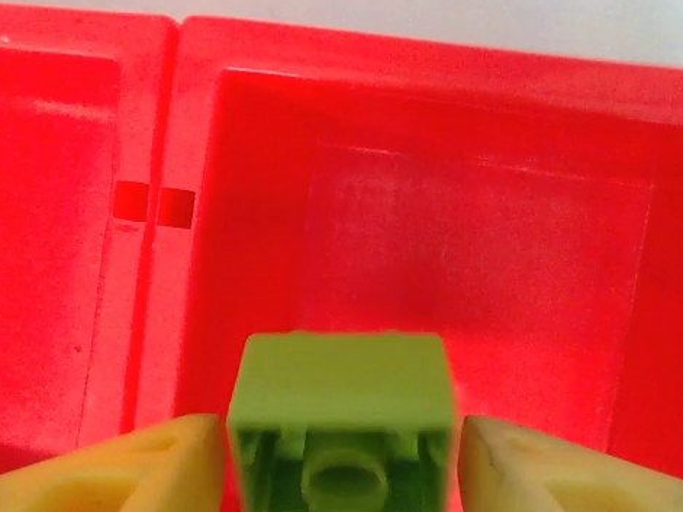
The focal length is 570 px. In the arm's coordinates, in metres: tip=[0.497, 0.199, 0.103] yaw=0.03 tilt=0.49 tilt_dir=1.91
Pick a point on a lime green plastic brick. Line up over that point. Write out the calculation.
Lime green plastic brick: at (341, 399)
Spot straight below the gripper: (343, 443)
Offset right in the image ≈ 0.001 m
Offset up in the image ≈ 0.011 m
Image right, in the arm's axes = (cos(yaw), sin(yaw)) = (cos(0.03), sin(0.03)) = (1.000, 0.030)
Image up, in the arm's axes = (-sin(yaw), cos(yaw)) = (-0.030, 1.000)
Move = offset right * image right + offset up * image up = 0.001 * (1.000, 0.030) + 0.011 * (-0.030, 1.000) = (0.001, 0.011) m
Goal = tip + move = (0.497, 0.199) + (0.001, 0.011) = (0.498, 0.210) m
Length of the move = sqrt(0.001^2 + 0.011^2) = 0.011 m
Lined up before the move (within 0.02 m)? 0.011 < 0.02, so yes
